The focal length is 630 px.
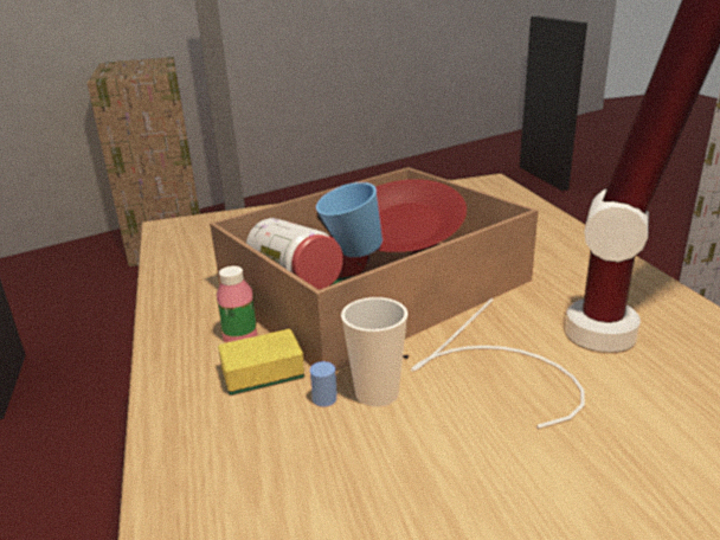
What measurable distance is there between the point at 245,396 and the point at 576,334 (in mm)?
435

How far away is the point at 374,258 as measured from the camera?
1098 millimetres

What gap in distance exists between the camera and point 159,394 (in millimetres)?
778

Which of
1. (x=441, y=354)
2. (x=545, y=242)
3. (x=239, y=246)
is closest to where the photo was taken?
(x=441, y=354)

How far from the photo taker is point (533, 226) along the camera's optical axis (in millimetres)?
961

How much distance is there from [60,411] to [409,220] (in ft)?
5.301

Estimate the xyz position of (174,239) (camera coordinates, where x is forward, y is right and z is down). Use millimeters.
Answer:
(1220, -359, -58)

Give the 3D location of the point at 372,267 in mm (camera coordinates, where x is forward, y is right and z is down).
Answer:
(1069, 21, -5)

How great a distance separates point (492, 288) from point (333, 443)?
0.383 metres

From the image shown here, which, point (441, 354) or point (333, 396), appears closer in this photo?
point (333, 396)

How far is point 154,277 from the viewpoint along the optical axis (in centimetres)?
107.4

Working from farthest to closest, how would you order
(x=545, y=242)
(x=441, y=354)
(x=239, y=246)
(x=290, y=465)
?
(x=545, y=242)
(x=239, y=246)
(x=441, y=354)
(x=290, y=465)

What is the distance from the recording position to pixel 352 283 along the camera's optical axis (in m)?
0.773

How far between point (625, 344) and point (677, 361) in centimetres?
6.4

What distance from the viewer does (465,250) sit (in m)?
0.883

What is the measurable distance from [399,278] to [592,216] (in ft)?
0.813

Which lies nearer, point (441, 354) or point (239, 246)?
point (441, 354)

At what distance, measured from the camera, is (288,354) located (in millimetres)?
777

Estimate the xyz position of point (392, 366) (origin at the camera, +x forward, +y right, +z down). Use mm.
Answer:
(715, 37, 110)

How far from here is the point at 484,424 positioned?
0.705 meters

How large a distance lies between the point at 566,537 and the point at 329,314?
1.160 ft

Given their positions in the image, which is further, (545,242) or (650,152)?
(545,242)

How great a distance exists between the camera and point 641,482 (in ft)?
2.032
